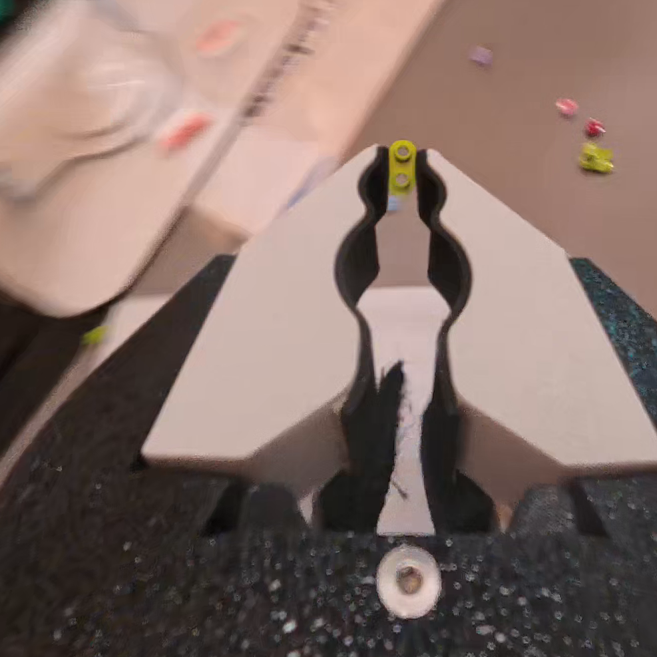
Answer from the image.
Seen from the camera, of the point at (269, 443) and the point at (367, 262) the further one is the point at (367, 262).
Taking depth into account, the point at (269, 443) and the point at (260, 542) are 14 mm apart.
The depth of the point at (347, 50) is 273 mm.
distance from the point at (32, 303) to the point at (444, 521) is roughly 224 mm
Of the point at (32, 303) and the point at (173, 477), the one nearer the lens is the point at (173, 477).
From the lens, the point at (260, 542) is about 60 mm away.
